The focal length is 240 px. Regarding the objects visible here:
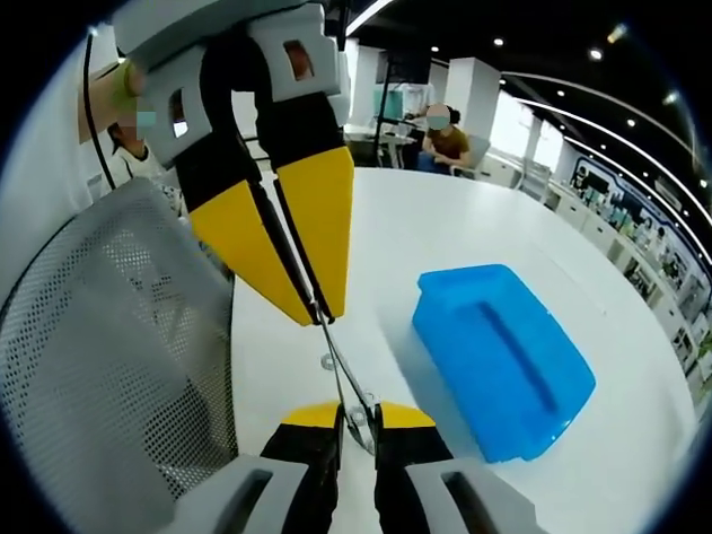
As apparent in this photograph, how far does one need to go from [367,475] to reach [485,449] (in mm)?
88

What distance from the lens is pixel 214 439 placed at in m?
0.122

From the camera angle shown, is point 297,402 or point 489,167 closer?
point 297,402

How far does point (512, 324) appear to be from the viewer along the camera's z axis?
21.0 centimetres

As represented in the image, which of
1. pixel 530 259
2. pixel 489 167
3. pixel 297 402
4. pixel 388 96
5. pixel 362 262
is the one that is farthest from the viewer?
pixel 489 167

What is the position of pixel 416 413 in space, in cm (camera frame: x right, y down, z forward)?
(2.5, 6.0, 8.2)

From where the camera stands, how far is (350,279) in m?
0.264

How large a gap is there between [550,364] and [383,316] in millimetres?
179

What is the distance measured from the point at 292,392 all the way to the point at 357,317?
9.3cm

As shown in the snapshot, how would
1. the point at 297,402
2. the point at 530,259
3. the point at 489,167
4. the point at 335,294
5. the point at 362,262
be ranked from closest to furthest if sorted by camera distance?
1. the point at 335,294
2. the point at 297,402
3. the point at 362,262
4. the point at 530,259
5. the point at 489,167

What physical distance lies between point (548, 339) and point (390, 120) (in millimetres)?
1920

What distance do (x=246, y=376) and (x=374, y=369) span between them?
102mm

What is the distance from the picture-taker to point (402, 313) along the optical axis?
0.231 meters

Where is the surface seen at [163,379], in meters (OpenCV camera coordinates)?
(-0.136, 0.075, 0.111)

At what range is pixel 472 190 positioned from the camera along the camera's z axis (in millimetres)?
683

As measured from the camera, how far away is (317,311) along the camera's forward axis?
73 millimetres

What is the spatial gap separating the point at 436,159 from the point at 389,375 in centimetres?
215.6

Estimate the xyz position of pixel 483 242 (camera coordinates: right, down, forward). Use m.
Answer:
(0.229, -0.049, 0.386)

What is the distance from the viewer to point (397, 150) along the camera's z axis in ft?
7.075

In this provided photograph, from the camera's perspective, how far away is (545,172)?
1922 millimetres

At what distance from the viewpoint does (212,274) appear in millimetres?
213

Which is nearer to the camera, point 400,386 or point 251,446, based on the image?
point 251,446

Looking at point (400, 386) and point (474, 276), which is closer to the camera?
point (400, 386)
